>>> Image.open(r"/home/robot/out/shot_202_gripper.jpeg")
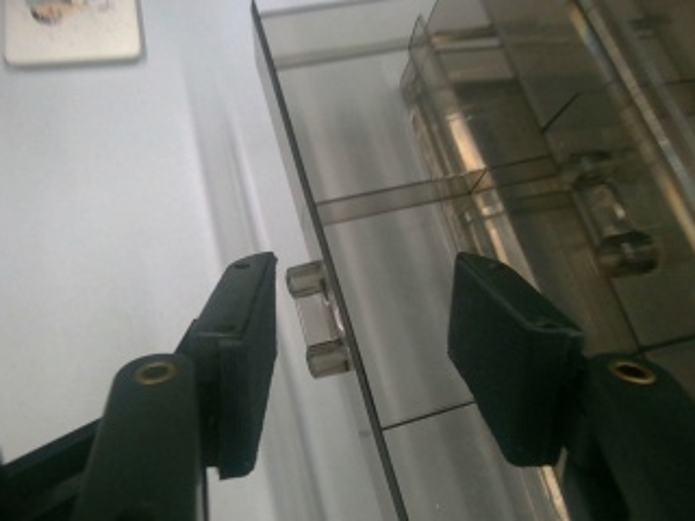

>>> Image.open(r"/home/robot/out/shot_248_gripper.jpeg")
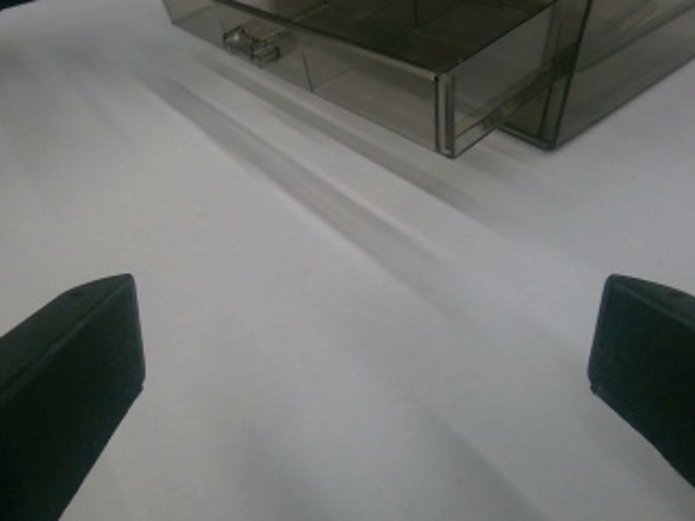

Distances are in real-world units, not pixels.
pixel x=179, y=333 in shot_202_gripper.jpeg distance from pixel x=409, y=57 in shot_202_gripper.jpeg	16.8cm.
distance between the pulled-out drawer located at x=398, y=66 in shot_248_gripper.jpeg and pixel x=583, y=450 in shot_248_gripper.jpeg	12.2cm.
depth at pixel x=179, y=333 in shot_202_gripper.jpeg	17.6cm.
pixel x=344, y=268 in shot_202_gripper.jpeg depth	20.2cm.
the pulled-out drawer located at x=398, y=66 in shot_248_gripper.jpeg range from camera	15.1cm.
